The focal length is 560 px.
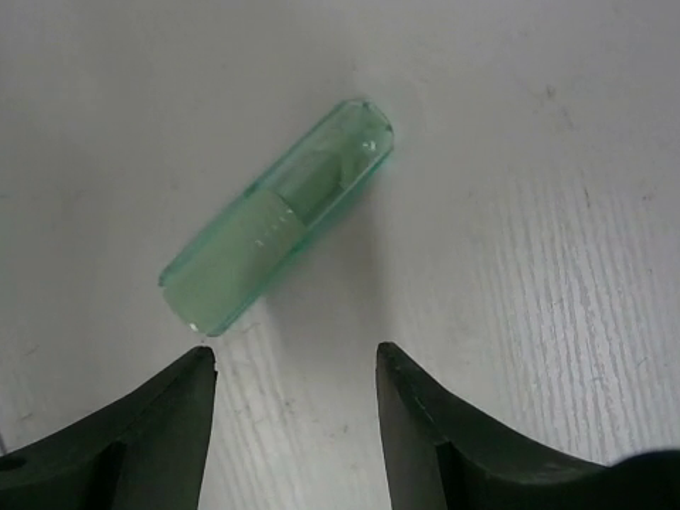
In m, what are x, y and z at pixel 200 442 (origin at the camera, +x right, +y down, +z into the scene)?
(-0.032, 0.043, 0.124)

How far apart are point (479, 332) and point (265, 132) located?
3.49 inches

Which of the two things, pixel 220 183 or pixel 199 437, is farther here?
pixel 220 183

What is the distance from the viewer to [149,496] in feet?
0.284

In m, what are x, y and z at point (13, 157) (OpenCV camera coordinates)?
(-0.107, -0.032, 0.179)

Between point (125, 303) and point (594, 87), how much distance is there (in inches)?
6.16

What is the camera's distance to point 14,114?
6.96 inches

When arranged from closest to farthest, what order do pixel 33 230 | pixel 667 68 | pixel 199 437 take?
pixel 199 437 < pixel 667 68 < pixel 33 230

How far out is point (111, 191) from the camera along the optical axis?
0.582ft

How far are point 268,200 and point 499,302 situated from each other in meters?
0.075

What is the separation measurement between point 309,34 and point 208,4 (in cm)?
3.1

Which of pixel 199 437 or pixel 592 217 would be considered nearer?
pixel 199 437

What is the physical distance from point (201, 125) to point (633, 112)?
12.4 centimetres

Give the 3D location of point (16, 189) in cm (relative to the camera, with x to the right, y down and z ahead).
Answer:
(-10.7, -2.2, 18.0)

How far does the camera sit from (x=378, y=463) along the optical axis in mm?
182

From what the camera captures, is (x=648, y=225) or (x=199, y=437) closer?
(x=199, y=437)

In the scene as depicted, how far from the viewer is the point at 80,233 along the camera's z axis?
0.592ft

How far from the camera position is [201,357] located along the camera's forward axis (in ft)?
0.428

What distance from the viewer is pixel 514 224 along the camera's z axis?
0.166 meters

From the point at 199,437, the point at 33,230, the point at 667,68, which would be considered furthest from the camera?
the point at 33,230

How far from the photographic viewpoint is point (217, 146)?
6.76 inches

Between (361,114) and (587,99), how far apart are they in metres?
0.062

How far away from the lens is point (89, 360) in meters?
0.187
